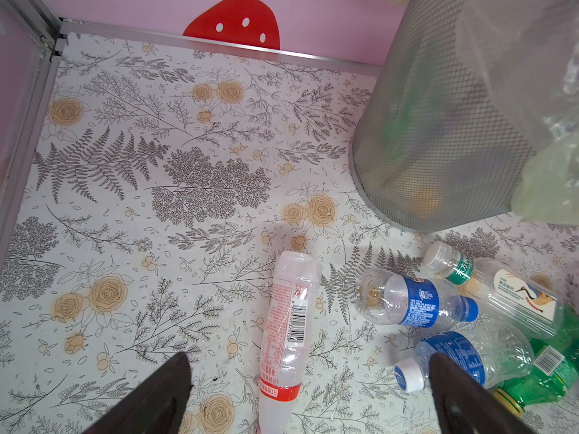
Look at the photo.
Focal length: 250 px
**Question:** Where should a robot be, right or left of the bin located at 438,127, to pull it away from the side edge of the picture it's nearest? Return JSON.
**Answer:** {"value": "left"}

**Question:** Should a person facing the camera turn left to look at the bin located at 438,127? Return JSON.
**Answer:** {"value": "yes"}

